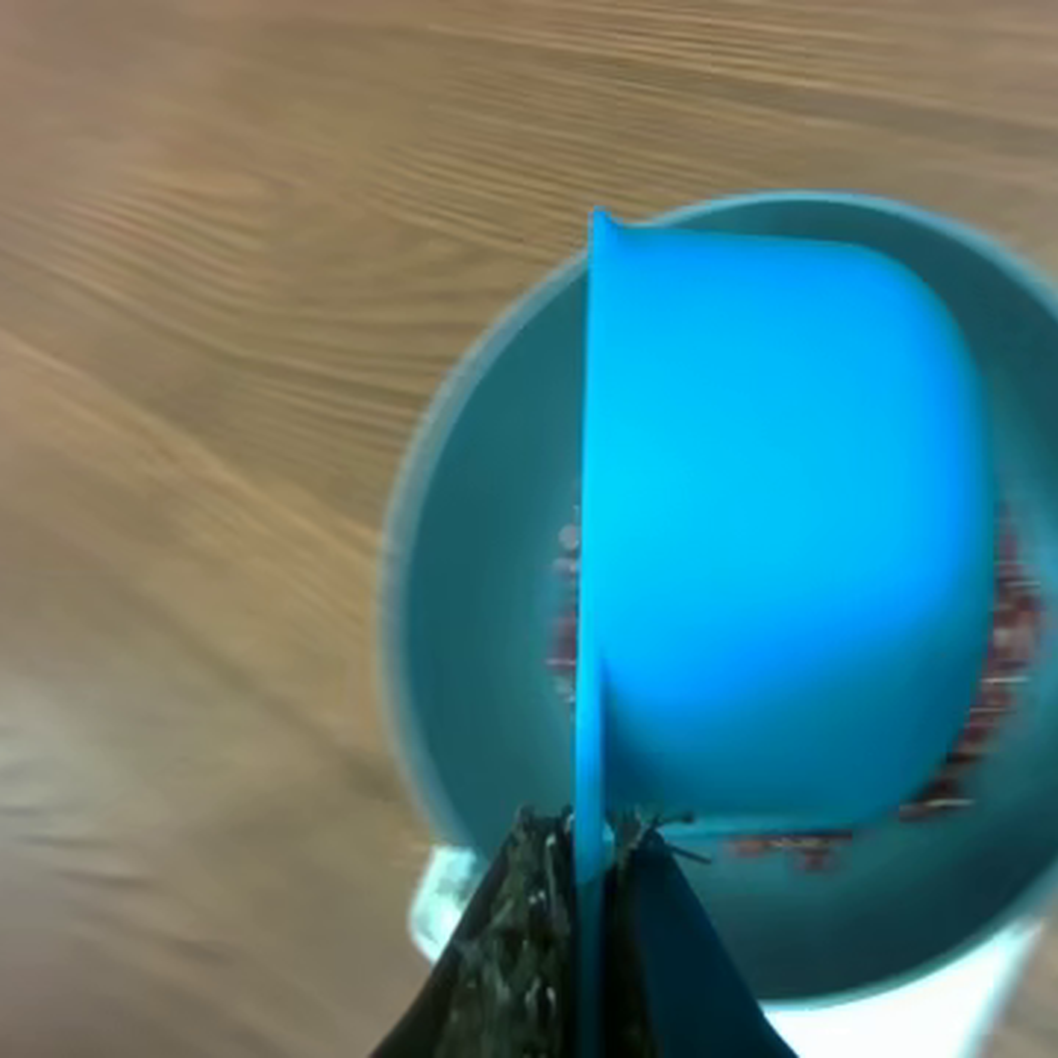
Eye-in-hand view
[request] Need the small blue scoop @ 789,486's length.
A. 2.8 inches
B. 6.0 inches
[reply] A.
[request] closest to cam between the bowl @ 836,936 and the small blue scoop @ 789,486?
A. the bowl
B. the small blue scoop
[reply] B.
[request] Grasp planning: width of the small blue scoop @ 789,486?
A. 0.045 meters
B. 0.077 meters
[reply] A.
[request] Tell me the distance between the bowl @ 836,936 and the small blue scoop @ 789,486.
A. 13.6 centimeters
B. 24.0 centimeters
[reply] A.
